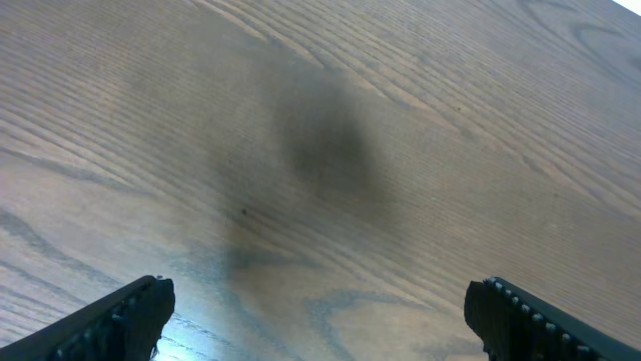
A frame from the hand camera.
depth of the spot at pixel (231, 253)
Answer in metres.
0.257 m
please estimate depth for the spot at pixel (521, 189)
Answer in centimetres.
34.4 cm
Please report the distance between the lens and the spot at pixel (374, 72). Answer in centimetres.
34.0 cm
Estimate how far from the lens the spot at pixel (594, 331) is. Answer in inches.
2.6 in
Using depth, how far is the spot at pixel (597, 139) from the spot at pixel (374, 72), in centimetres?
29.4 cm
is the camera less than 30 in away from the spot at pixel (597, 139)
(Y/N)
Y
